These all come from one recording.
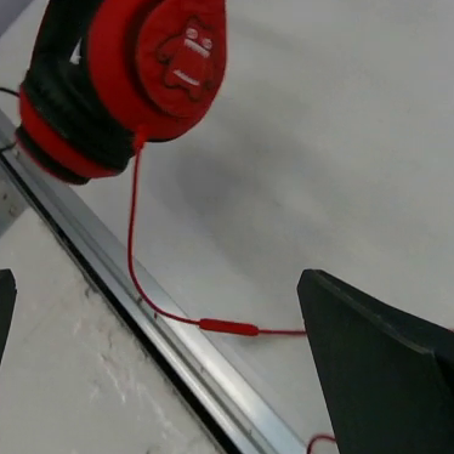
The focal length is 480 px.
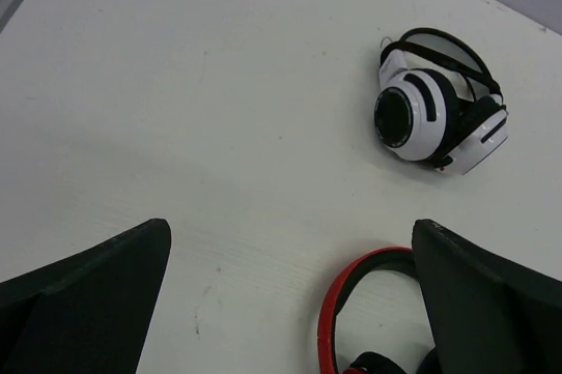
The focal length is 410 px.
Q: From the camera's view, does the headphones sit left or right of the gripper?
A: Right.
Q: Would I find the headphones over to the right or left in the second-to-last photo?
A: Left.
